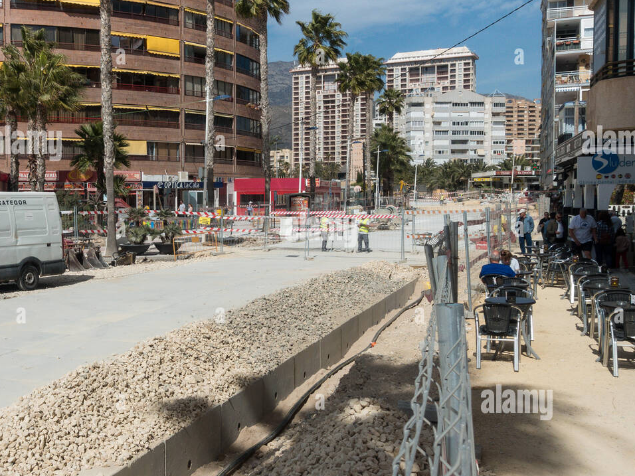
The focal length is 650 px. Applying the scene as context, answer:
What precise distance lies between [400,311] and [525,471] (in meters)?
9.80

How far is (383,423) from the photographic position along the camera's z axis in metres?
6.78

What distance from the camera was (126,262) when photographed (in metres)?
21.9

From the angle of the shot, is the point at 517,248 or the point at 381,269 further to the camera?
the point at 517,248

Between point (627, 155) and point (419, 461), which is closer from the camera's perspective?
point (419, 461)

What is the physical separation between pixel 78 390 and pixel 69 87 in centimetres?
2930

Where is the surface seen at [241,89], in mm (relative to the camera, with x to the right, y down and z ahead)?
(-7290, -14178, 62679)

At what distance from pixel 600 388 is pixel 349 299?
7.07 m

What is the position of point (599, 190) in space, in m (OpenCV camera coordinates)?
(10.86, -1.83, 24.95)

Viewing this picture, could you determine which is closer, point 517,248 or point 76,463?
point 76,463

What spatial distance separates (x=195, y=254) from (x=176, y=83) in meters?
35.9

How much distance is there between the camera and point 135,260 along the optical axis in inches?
895

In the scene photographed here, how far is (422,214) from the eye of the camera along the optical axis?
42702mm

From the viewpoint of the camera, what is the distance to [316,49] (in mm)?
49099

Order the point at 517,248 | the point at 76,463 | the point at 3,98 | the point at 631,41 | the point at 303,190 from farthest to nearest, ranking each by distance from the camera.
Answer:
1. the point at 303,190
2. the point at 3,98
3. the point at 517,248
4. the point at 631,41
5. the point at 76,463

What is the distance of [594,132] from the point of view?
16445 millimetres

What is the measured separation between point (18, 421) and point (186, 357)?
2.76 metres

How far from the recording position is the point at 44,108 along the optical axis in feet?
107

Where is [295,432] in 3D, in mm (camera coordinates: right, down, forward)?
(-261, 2356, 7754)

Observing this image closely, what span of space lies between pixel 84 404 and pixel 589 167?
13.4 metres

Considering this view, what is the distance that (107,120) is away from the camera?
2478cm

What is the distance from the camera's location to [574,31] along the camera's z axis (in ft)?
196

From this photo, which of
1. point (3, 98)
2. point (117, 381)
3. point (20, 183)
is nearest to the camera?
point (117, 381)
